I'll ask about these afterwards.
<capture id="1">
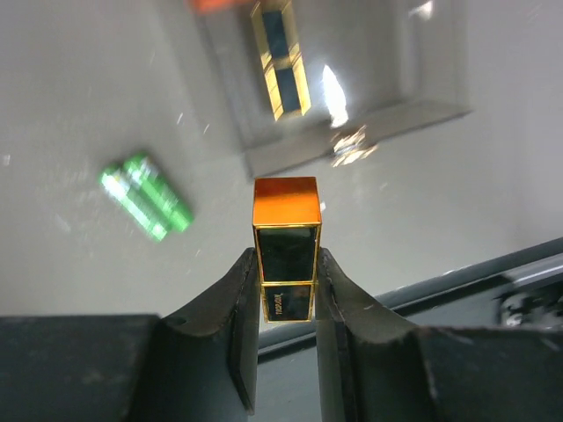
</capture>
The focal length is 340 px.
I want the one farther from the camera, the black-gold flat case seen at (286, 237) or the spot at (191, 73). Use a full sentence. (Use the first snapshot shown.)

Given the black-gold flat case seen at (286, 237) and the spot at (191, 73), the farther one from the lens is the spot at (191, 73).

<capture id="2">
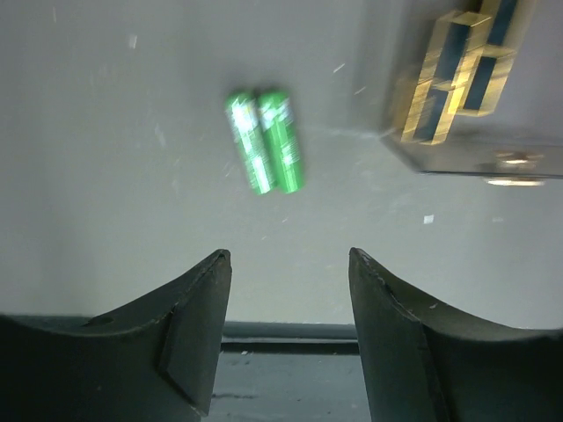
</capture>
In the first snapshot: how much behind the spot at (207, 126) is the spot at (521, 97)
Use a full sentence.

The front-to-back separation from the spot at (207, 126) back to the spot at (521, 97) is 4.4cm.

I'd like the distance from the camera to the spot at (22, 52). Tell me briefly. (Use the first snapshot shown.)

The depth of the spot at (22, 52) is 23.1cm.

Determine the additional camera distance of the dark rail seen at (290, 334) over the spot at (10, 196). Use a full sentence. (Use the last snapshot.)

The distance from the camera to the dark rail seen at (290, 334) exceeds that to the spot at (10, 196) by 8.4cm.

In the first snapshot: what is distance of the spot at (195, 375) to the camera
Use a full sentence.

The picture puts the spot at (195, 375) at a depth of 5.4cm.

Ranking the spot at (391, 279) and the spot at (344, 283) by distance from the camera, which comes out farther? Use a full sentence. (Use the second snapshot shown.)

Given the spot at (391, 279) and the spot at (344, 283), the farther one from the lens is the spot at (344, 283).

